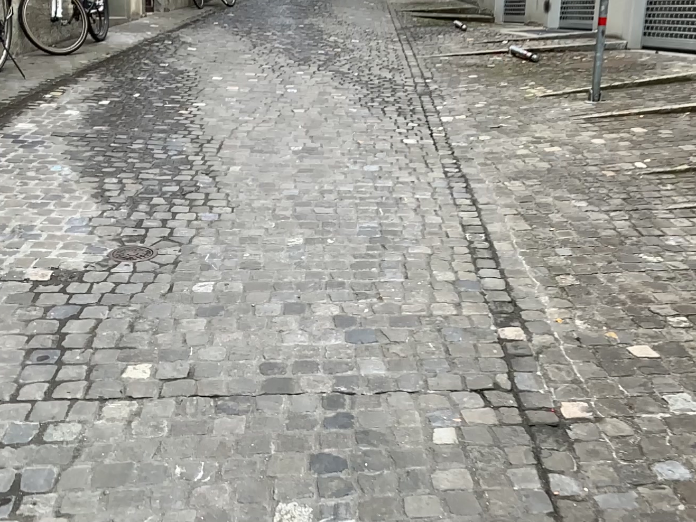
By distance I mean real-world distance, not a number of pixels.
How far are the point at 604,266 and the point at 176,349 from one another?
180 centimetres

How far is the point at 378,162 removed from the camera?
15.8 feet

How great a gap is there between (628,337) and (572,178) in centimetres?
191

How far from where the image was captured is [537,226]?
3.91 m

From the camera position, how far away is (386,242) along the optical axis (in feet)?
12.0

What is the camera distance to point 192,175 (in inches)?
177

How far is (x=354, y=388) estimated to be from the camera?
2.54m

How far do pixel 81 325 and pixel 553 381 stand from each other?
5.17ft

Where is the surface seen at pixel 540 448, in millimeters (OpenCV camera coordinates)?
(522, 507, 2275)

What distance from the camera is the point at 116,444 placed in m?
2.27

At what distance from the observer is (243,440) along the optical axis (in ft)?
7.53

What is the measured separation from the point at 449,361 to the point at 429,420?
36 cm

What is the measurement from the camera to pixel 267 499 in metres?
2.07

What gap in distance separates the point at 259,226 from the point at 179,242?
381 mm

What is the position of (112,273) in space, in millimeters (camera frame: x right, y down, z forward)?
(-911, 50, 3289)

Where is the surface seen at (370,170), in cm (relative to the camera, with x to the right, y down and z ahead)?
(12, -50, 467)

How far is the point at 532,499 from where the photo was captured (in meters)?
2.07
